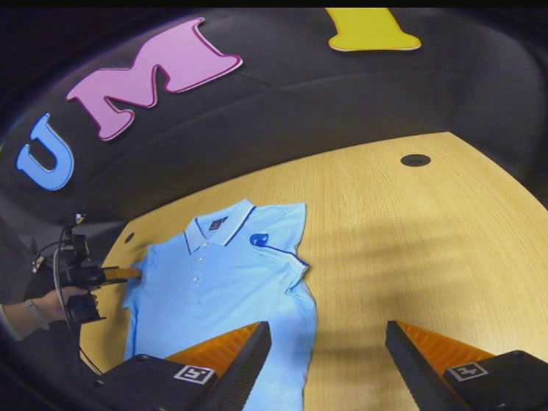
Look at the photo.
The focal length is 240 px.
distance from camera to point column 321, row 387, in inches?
It's 7 in away.
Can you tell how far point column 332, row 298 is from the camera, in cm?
25 cm, roughly.
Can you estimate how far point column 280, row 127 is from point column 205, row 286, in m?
approx 0.41 m
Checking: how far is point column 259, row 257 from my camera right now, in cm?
It's about 36 cm away.
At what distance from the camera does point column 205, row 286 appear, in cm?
36 cm, roughly.
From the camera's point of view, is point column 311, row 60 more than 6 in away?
Yes
